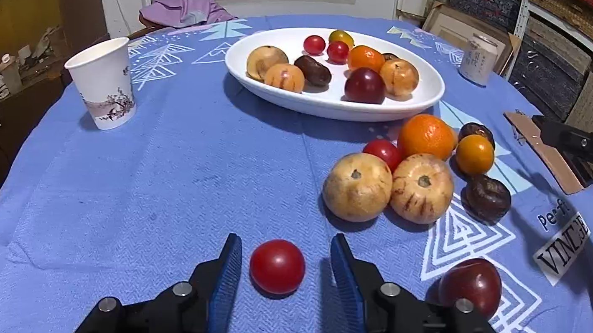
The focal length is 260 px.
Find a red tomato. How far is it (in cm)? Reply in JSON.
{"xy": [277, 267], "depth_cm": 11.2}
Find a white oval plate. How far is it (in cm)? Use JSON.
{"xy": [422, 103], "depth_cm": 19.4}
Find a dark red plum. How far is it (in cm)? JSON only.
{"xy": [471, 286], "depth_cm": 9.1}
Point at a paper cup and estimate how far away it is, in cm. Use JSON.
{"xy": [101, 81], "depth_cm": 18.4}
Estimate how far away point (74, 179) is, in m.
0.167
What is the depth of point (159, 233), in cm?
14.4
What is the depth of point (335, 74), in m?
0.290
